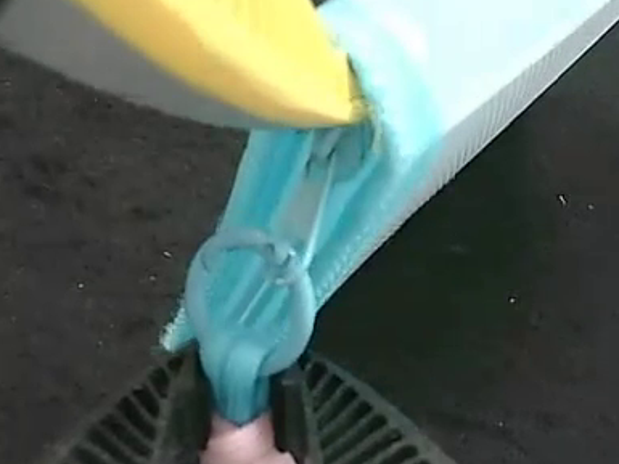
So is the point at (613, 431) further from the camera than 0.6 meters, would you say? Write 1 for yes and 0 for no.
0

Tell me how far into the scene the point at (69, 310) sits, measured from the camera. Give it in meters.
Approximately 0.202 meters.

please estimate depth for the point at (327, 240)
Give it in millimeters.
Approximately 117 millimeters.

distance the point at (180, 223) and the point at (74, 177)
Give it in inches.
Approximately 1.4 inches.

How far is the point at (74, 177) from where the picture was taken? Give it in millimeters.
Approximately 222 millimeters.

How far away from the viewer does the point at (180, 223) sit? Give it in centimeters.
Approximately 22.7 centimeters.

